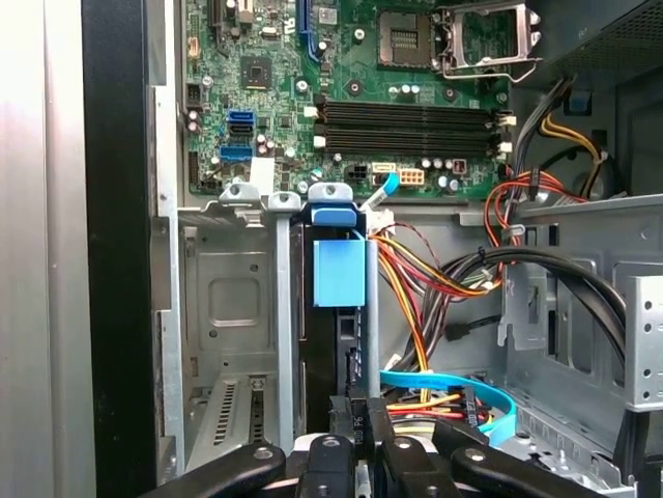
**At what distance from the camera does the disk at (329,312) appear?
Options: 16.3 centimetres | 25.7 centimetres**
16.3 centimetres

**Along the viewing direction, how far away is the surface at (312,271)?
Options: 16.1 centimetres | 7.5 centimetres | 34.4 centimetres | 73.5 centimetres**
16.1 centimetres

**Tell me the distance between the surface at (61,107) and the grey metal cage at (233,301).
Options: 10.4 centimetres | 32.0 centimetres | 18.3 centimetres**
18.3 centimetres

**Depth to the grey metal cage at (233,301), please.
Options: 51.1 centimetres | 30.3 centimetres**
30.3 centimetres

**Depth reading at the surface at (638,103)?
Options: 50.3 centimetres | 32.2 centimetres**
32.2 centimetres

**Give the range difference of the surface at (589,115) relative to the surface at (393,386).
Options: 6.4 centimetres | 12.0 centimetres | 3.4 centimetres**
12.0 centimetres

